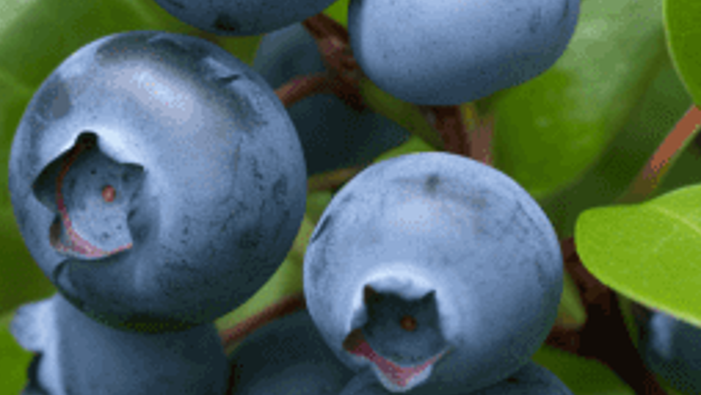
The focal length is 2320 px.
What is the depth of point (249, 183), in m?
0.093
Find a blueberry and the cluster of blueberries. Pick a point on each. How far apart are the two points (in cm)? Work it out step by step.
Blueberry: pixel (155, 180), depth ≈ 9.1 cm
Cluster of blueberries: pixel (393, 252), depth ≈ 9.0 cm
Gap in the image plane ≈ 1.0 cm
Depth gap = 9.1 − 9.0 = 0.1 cm
Distance = √(gap in the image plane² + depth gap²) = √(1.0² + 0.1²) = 1.0 cm
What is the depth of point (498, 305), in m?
0.090
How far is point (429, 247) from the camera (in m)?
0.090
